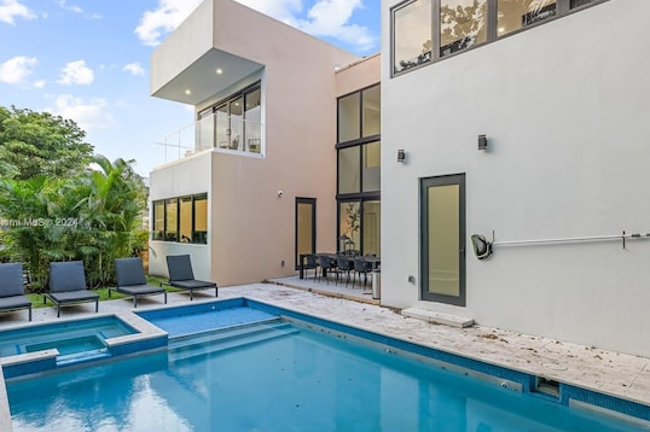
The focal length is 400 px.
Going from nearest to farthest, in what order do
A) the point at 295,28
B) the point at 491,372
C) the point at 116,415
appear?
1. the point at 116,415
2. the point at 491,372
3. the point at 295,28

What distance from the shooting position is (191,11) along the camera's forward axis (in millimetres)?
11760

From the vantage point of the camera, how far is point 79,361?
546 cm

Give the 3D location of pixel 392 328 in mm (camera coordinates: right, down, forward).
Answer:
(1100, 1860, 6570)

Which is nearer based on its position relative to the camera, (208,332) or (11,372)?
(11,372)

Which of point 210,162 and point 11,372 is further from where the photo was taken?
point 210,162

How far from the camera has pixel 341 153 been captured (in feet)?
45.1

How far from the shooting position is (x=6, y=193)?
30.3ft

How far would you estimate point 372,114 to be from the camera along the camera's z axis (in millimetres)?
12703

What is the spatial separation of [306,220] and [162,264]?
5.12m

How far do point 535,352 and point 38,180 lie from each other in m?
11.2

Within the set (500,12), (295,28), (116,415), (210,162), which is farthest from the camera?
(295,28)

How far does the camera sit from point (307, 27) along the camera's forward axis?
618 inches

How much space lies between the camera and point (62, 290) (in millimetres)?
8106

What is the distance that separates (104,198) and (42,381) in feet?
20.1

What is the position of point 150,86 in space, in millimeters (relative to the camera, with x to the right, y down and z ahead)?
(-6128, -4553, 13880)

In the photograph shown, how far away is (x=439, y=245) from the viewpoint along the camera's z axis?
7480 mm

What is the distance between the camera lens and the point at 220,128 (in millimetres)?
11789

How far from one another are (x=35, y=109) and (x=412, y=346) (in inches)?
944

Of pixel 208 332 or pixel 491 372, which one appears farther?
pixel 208 332

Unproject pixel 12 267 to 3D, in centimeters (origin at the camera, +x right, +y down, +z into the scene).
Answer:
(-615, 101, 763)

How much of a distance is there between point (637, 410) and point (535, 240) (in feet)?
8.87

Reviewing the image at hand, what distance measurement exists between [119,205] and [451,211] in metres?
8.56
